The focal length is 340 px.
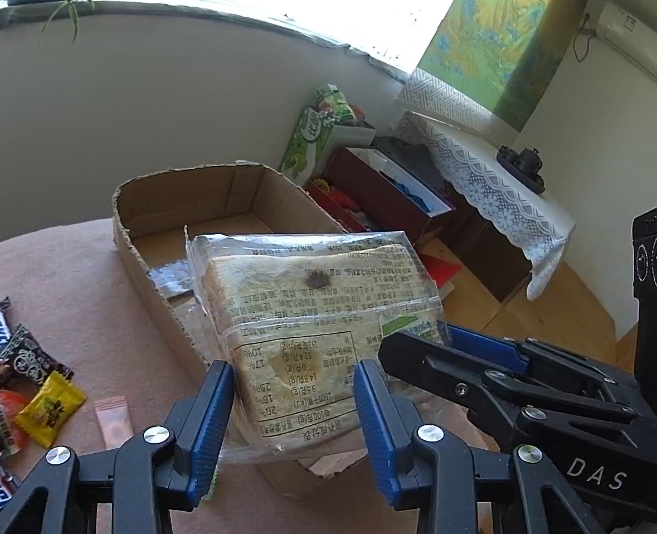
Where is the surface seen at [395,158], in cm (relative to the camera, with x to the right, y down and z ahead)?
(20.8, -33.0, 99.6)

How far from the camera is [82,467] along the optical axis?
5.6 cm

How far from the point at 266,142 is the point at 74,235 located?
0.68 meters

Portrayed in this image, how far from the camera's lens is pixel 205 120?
68.8 centimetres

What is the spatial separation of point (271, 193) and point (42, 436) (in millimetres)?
300

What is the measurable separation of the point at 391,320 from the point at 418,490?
0.291ft

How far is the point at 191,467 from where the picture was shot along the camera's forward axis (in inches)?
2.59

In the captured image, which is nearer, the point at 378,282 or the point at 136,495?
the point at 136,495

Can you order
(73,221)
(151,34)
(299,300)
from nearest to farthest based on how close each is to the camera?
(299,300)
(151,34)
(73,221)

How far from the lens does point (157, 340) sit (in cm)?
22.3

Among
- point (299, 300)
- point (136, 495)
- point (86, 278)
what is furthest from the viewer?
point (86, 278)

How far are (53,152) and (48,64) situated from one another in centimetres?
18.3

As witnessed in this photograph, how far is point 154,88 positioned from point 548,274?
112.3 centimetres

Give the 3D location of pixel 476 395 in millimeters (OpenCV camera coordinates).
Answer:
(51, 43, 103)

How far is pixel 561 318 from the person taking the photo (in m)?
1.21

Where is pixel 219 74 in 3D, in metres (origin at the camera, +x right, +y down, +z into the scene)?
(-0.223, -0.417, 0.627)

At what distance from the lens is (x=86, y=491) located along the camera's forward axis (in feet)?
0.17

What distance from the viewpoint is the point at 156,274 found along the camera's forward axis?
10.12 inches

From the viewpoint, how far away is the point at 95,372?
0.601 ft

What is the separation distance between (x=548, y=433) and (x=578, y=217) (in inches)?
91.71

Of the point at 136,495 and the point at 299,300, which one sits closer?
the point at 136,495

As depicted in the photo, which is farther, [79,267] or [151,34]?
[151,34]

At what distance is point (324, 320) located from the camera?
5.22 inches
